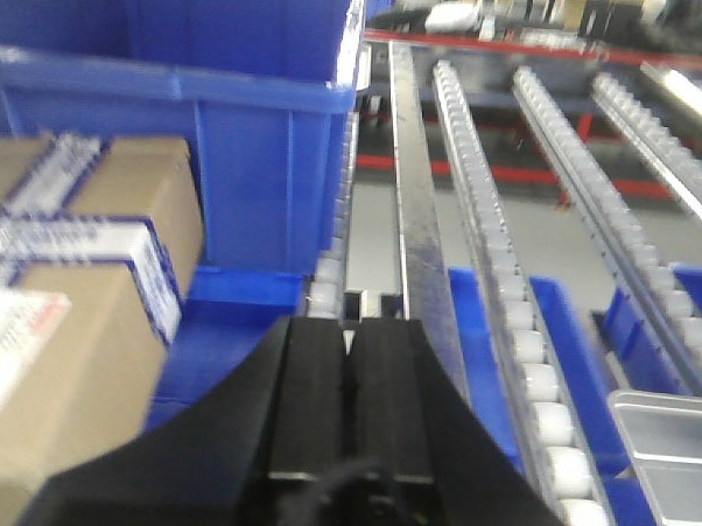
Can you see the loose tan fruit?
No.
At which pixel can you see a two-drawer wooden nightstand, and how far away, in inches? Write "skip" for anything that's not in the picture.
skip
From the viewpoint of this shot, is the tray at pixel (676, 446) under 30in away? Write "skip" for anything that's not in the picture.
Yes.
